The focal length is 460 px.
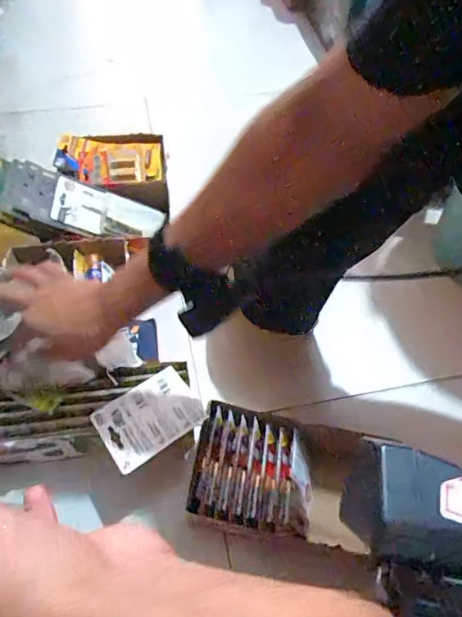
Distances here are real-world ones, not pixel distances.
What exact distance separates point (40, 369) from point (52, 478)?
15.3 cm

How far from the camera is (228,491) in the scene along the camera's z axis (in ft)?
1.787

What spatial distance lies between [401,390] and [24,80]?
3.347ft

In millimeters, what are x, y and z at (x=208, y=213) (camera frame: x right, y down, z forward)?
(-19, -80, 384)

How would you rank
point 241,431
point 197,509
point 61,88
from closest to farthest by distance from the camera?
point 197,509 → point 241,431 → point 61,88

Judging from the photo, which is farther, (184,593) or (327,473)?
(327,473)

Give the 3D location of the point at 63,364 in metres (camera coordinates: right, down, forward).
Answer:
(-0.213, 0.070, 0.586)

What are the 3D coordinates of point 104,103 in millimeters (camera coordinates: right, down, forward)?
(-320, -517, 1154)

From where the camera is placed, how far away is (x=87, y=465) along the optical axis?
627mm

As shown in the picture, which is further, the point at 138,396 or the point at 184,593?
the point at 138,396

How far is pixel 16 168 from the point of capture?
72.8 cm

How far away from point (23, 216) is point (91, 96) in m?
0.589

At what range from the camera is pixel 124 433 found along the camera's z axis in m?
0.543

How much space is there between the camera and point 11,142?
105.4cm

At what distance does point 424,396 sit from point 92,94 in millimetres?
1019

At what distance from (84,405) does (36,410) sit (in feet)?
0.187

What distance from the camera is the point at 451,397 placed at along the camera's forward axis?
697mm

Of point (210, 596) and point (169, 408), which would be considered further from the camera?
point (169, 408)

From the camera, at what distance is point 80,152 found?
2.733 ft

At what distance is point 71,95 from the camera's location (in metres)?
1.072

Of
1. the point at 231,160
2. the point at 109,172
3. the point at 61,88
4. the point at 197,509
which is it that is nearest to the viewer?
the point at 231,160

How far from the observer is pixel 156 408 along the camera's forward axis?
1.831ft

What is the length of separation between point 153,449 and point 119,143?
0.586 meters
